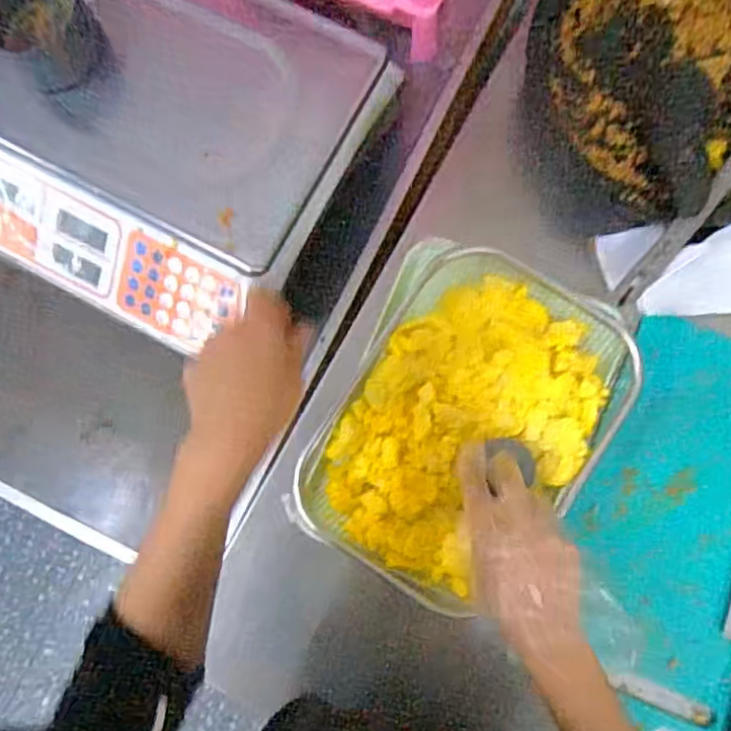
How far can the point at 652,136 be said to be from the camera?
607 mm

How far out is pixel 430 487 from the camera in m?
0.56

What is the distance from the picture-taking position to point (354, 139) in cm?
61.2

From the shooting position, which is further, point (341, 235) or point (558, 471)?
point (341, 235)

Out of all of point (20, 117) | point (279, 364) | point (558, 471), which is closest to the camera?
point (279, 364)

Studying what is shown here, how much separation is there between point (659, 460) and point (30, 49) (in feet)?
2.20

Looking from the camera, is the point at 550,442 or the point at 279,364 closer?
the point at 279,364

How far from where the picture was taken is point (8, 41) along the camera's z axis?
0.62 meters

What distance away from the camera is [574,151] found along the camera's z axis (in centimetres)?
60.8

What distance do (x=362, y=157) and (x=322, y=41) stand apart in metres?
0.10

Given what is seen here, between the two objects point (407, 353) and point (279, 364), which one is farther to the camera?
point (407, 353)

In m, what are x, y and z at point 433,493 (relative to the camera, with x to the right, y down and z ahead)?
(0.062, 0.116, 0.556)

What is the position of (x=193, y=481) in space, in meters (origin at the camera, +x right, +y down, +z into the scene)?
(-0.100, 0.069, 0.372)

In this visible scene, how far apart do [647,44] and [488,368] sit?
343mm

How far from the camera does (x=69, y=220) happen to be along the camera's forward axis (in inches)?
24.57

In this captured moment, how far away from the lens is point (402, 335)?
1.825 ft

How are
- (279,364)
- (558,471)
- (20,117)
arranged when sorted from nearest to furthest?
1. (279,364)
2. (558,471)
3. (20,117)

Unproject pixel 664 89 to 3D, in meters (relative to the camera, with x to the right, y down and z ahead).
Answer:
(0.279, -0.251, 0.623)

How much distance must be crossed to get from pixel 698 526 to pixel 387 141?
46.7 cm

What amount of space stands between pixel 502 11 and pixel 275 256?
15.99 inches

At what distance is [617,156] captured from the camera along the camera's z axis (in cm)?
60.3

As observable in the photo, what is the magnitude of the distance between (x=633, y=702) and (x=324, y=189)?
53.3 centimetres

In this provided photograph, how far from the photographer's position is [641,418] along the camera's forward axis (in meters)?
0.57
